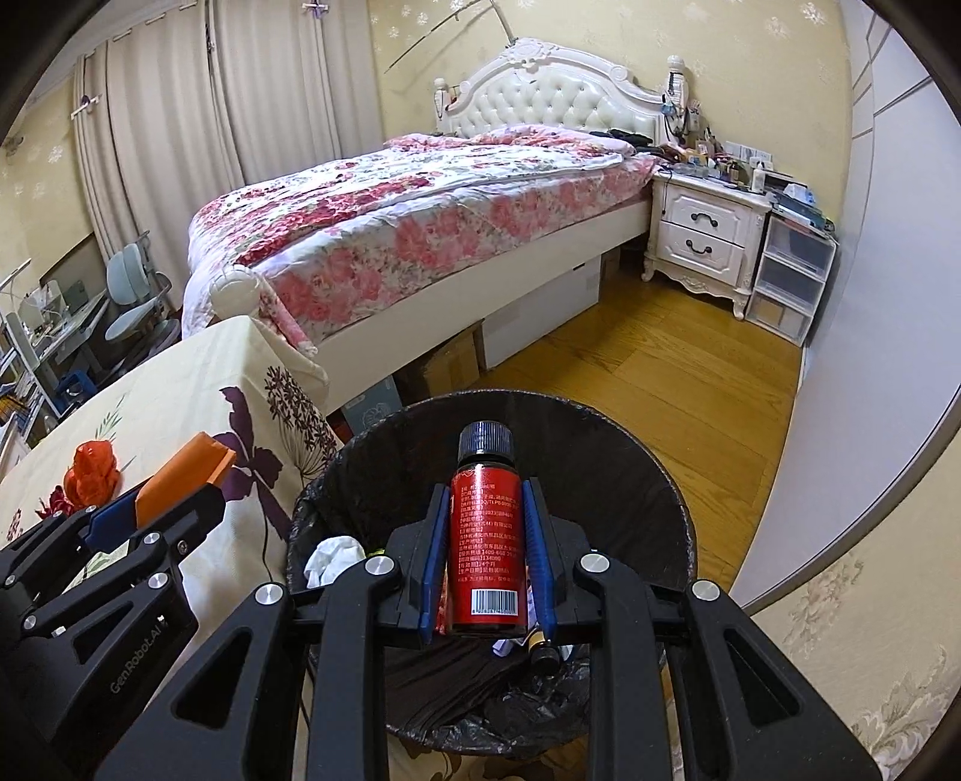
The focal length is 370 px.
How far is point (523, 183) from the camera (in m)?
0.877
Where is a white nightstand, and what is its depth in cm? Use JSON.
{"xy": [706, 226], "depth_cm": 122.7}
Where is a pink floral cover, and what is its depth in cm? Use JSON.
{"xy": [345, 240], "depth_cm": 61.9}
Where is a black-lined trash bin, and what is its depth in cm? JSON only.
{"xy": [458, 698], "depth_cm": 17.0}
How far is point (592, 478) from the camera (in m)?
0.281
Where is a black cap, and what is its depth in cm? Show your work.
Location: (485, 437)
Edge pixels: (460, 441), (513, 442)
Size in pixels = √((513 − 460)² + (442 − 441)²) = 53 px
True size ≈ 1.8 cm
Distance from the camera = focal length × true size / size in pixels = 370 × 1.8 / 53 = 12.6 cm
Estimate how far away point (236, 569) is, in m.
0.150
